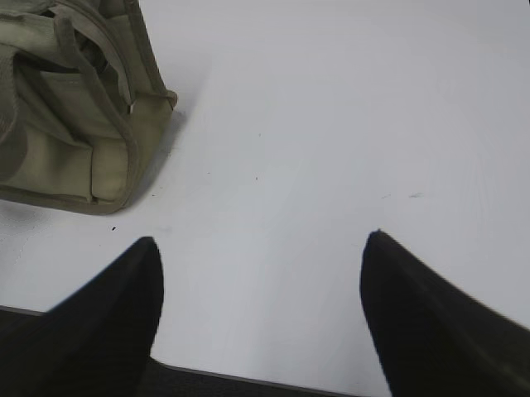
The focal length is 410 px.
- The bag near (74,107): nearer than 100 mm to the end effector's fingertips?
= no
